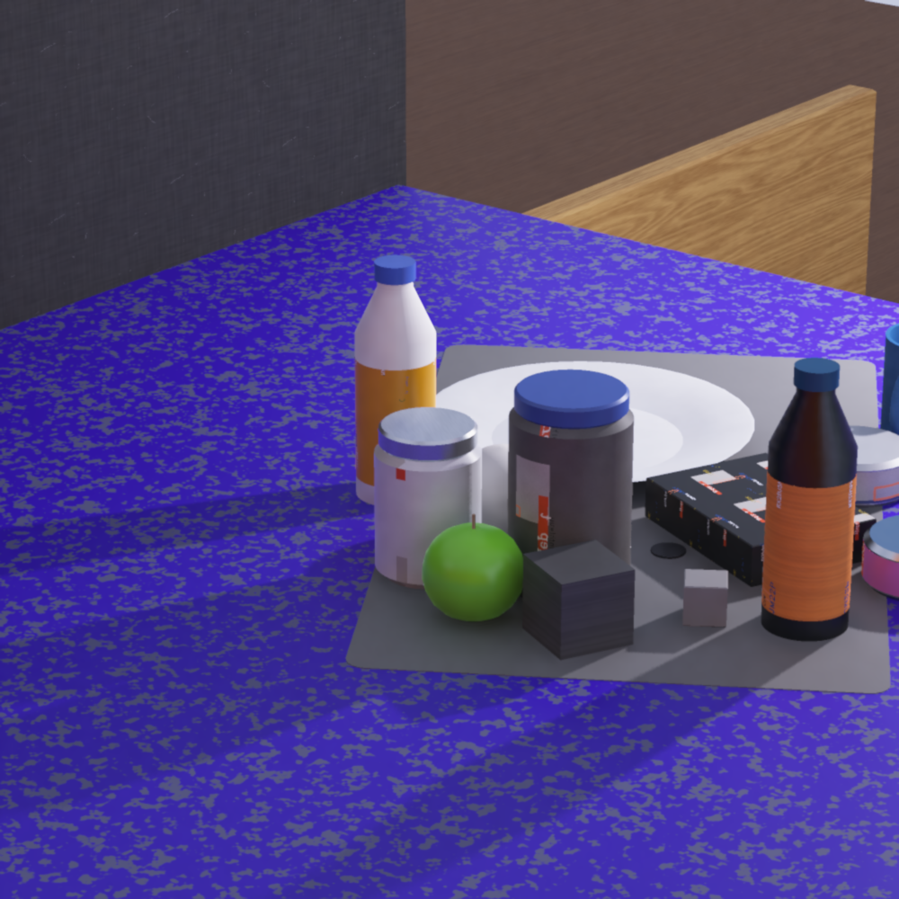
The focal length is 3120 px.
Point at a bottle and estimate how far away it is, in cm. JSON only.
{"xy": [390, 360], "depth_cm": 225.3}
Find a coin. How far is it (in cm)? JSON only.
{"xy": [668, 550], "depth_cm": 221.9}
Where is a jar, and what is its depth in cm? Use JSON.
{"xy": [570, 462], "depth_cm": 208.4}
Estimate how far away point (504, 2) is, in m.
7.31
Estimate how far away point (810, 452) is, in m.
2.04
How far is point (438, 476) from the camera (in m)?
2.12
